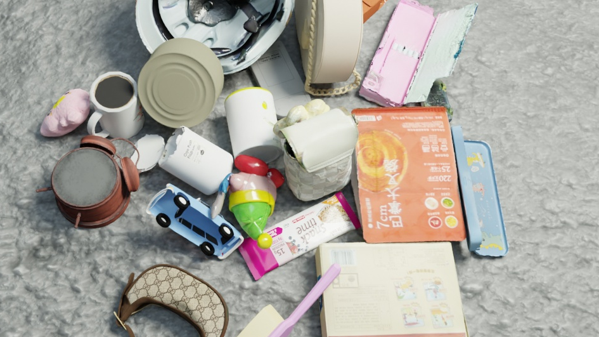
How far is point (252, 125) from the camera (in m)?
0.914
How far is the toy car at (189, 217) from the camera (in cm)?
87.5
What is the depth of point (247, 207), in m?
0.842
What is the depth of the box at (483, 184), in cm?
95.2
